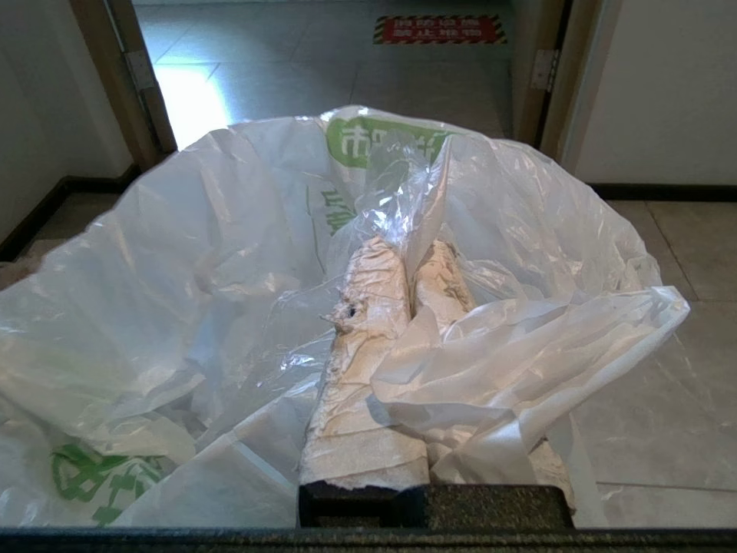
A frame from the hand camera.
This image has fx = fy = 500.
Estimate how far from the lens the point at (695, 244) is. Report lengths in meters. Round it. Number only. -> 1.19
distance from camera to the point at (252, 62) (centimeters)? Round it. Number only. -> 215
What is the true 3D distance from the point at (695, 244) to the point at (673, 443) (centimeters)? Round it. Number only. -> 58
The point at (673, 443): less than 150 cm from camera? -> Yes
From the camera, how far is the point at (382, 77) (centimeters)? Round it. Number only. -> 200
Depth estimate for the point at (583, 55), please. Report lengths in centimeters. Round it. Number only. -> 115
